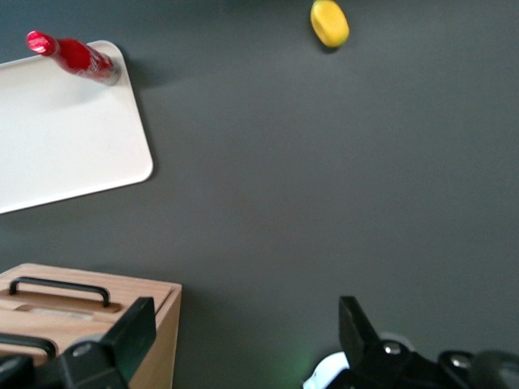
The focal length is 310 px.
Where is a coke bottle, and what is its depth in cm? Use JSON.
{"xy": [77, 55], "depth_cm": 44.5}
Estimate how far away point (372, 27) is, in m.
0.58
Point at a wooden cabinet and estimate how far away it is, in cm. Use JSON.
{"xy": [82, 317], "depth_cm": 50.6}
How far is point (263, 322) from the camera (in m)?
0.69
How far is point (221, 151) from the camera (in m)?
0.62
